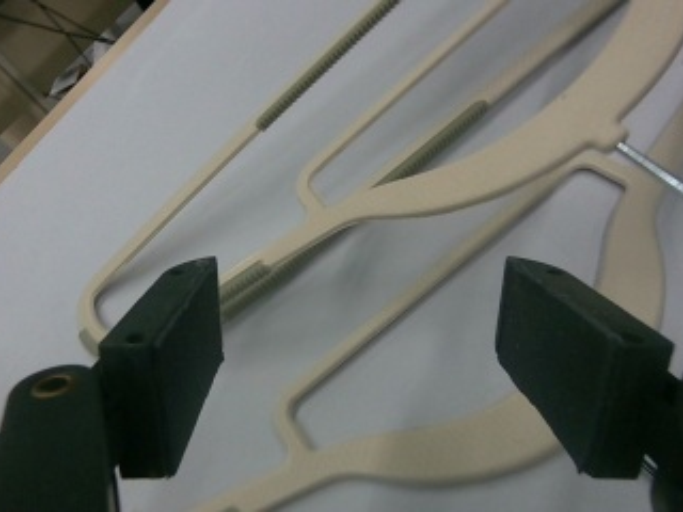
- The spot at pixel x=203, y=274 closer than the spot at pixel x=402, y=395?
[A] No
[B] Yes
- B
- Can you estimate how far the spot at pixel x=276, y=30 is from the spot at pixel x=88, y=389?
[A] 0.18 metres
[B] 0.32 metres
- B
- Where along the depth axis is the spot at pixel x=472, y=338, counting from the camera?
[A] 0.63 metres
[B] 0.32 metres
[C] 1.25 metres
[D] 0.16 metres
- D
- Between the spot at pixel x=203, y=274 and the spot at pixel x=472, y=338, what's the distance?
[A] 0.10 metres
[B] 0.24 metres
[C] 0.16 metres
[D] 0.37 metres
- A
- Depth to the spot at pixel x=88, y=389, please.
[A] 0.06 metres
[B] 0.02 metres
[C] 0.04 metres
[D] 0.01 metres
- A
- Estimate how far the spot at pixel x=361, y=45 lies from the spot at pixel x=402, y=395 in the physical scene.
[A] 0.48 metres
[B] 0.22 metres
- B
